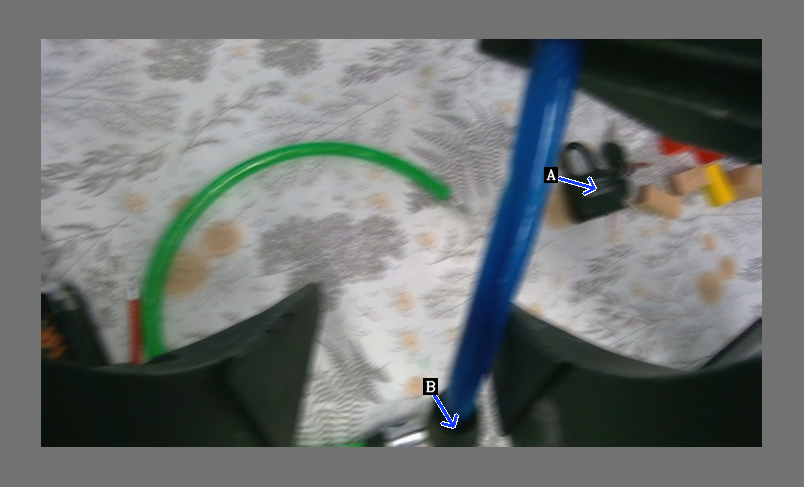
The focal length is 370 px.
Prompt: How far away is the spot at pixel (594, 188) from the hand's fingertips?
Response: Around 31.8 centimeters

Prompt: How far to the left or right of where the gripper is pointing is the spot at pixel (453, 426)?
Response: 1.8 centimeters right

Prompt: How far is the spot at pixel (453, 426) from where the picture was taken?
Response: Around 11.5 centimeters

